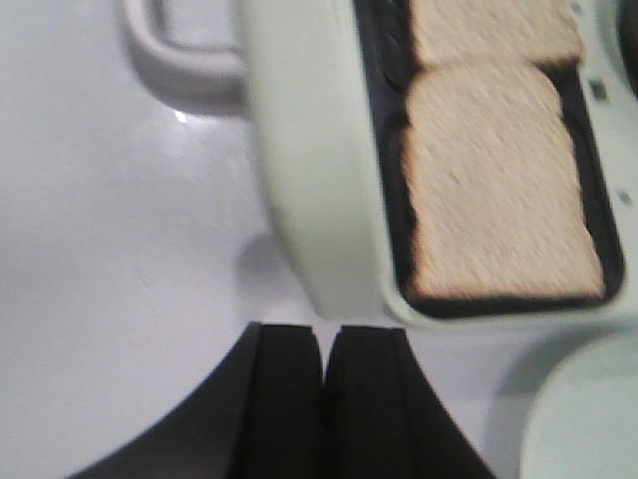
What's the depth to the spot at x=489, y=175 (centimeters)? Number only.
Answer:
32.0
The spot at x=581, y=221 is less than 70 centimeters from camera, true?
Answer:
yes
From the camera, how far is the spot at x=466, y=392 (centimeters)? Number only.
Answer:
39.2
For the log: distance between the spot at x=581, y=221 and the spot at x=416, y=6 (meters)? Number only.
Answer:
0.154
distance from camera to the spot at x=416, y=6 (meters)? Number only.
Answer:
0.351
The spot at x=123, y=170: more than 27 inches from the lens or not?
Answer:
no
